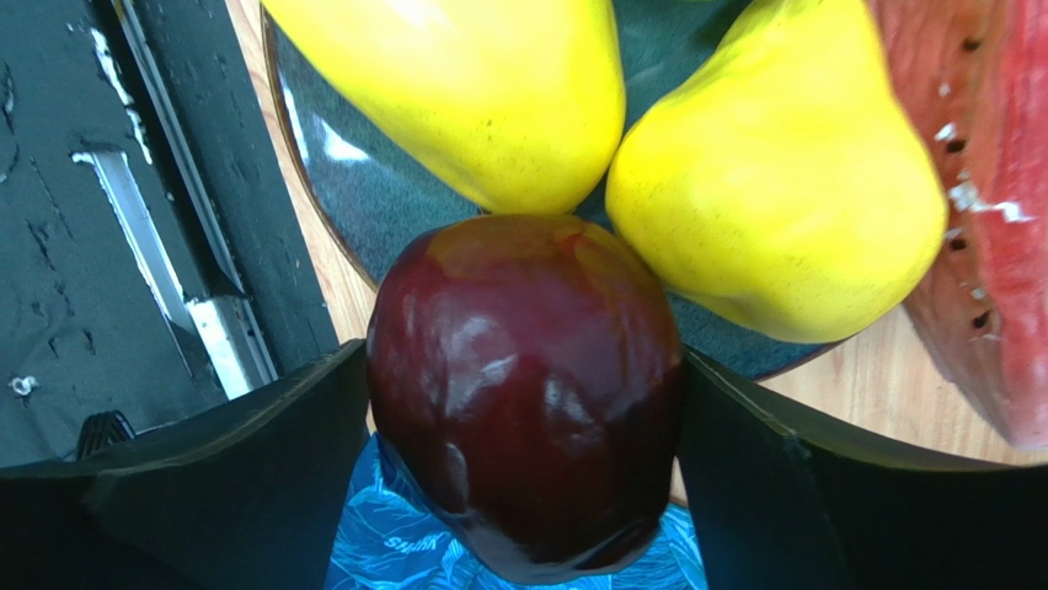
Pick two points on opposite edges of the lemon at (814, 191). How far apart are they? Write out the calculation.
Real size: about 6.5 cm
Opposite edges: (693, 74), (915, 287)
Size in pixels = sqrt((915 - 693)^2 + (287 - 74)^2) = 308 px
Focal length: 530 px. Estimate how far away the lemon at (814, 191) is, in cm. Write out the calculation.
Depth = focal length * real size / size in pixels = 530 * 6.5 / 308 = 11.2 cm
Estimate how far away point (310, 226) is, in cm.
18.1
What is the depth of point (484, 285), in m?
0.109
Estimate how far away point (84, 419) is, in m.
0.201
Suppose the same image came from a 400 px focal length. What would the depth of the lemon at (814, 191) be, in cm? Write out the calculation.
Depth = focal length * real size / size in pixels = 400 * 6.5 / 308 = 8.4 cm
